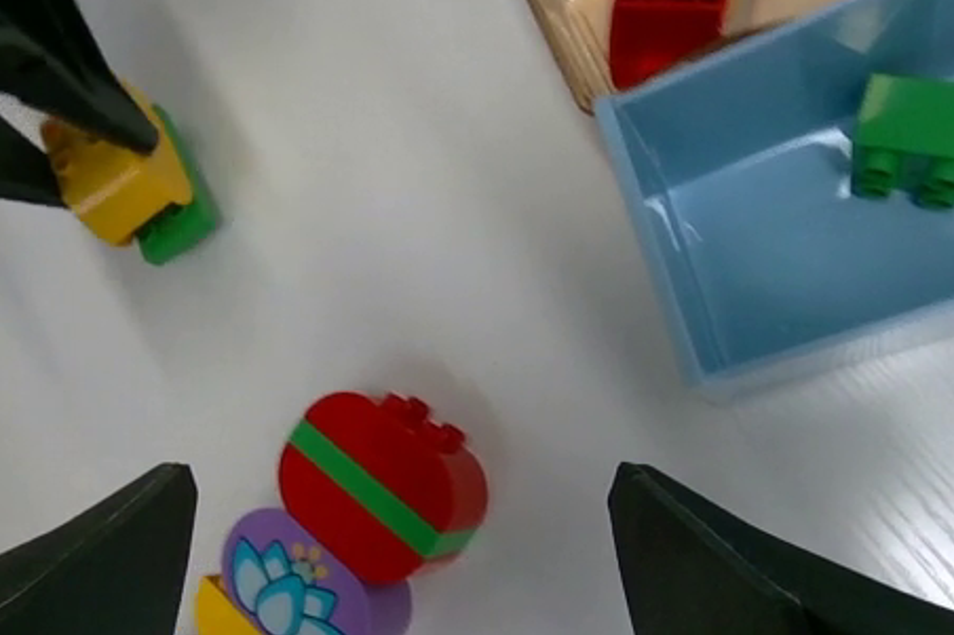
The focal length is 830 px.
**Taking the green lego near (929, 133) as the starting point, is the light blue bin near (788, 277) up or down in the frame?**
down

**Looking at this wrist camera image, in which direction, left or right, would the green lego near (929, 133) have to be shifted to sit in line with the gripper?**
left

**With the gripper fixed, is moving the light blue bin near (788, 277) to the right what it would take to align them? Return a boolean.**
false

